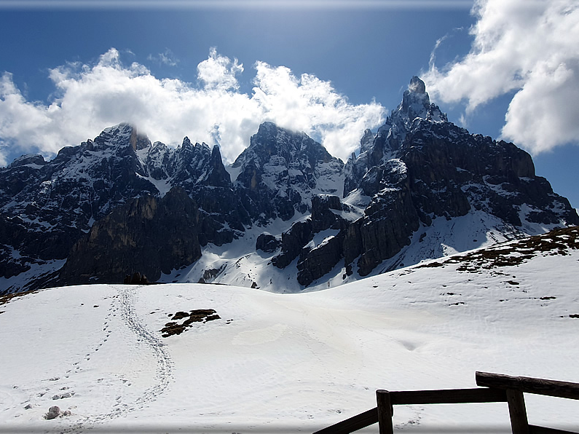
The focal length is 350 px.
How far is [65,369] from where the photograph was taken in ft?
55.6

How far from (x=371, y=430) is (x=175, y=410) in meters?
6.42

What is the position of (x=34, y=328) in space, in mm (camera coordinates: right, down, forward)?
(-19342, 8382, 24986)

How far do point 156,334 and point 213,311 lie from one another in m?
6.15

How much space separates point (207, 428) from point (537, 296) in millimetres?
32083

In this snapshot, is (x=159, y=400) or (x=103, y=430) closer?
(x=103, y=430)

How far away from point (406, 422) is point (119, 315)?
1002 inches

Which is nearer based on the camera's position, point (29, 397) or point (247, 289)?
point (29, 397)

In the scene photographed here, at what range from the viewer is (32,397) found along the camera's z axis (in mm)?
12951

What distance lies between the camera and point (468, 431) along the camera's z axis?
31.8 ft

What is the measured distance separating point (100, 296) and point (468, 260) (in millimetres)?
44849

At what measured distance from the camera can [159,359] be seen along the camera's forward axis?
18.8 meters

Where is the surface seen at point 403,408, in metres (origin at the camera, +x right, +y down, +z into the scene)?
(3.47, 6.01, 11.20)

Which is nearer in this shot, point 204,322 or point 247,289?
point 204,322

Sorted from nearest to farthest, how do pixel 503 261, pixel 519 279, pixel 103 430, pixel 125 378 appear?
pixel 103 430 → pixel 125 378 → pixel 519 279 → pixel 503 261

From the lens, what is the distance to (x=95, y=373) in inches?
645

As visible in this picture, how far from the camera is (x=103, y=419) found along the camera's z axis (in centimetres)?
1059

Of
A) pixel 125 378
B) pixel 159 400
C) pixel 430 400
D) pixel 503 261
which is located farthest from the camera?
pixel 503 261

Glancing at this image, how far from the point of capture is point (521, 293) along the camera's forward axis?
1282 inches

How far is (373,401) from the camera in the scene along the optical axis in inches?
509

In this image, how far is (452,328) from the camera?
28.3 m

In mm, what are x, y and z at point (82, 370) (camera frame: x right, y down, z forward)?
(-10486, 7705, 16825)

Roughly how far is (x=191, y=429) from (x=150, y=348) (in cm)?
1251
